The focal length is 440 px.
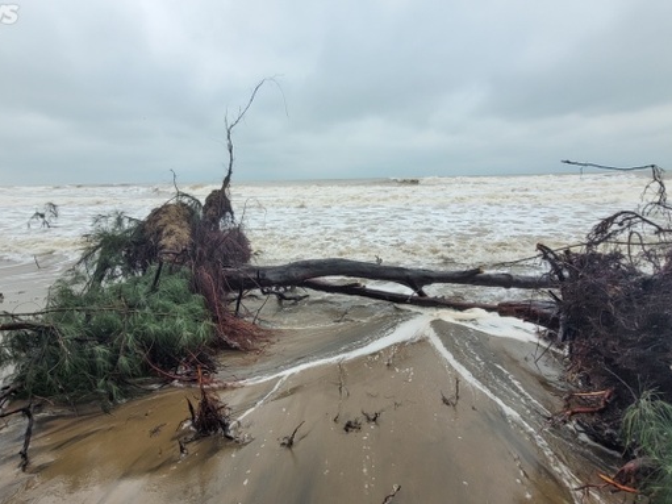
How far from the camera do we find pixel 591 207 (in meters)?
15.2

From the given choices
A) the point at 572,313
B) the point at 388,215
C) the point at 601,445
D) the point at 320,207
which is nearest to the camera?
the point at 601,445

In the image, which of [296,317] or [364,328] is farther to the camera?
[296,317]

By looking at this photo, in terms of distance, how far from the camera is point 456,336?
13.7 ft

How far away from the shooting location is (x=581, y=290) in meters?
3.41

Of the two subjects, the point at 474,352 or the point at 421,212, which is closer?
the point at 474,352

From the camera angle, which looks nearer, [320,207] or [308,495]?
[308,495]

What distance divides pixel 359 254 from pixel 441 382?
6.23 m

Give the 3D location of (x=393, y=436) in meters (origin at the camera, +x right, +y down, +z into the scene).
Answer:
(0.36, 1.13, 2.72)

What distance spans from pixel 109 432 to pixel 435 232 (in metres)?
9.69

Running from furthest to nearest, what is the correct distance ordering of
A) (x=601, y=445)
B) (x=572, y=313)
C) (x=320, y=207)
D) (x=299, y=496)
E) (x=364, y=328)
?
(x=320, y=207)
(x=364, y=328)
(x=572, y=313)
(x=601, y=445)
(x=299, y=496)

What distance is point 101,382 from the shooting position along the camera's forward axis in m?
3.46

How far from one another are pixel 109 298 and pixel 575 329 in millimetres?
4191

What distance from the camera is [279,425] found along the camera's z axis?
291 cm

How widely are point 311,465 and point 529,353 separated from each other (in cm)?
270

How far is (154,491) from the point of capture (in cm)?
243

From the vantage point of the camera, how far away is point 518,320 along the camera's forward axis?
5008mm

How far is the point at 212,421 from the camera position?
9.34 ft

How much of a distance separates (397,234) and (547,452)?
29.2ft

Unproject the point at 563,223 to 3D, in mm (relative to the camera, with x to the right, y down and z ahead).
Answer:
(6314, -800, 12297)

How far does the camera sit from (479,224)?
1259cm

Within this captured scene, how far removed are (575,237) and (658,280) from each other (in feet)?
25.3

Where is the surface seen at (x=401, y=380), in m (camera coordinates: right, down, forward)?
(0.50, 0.98, 3.36)
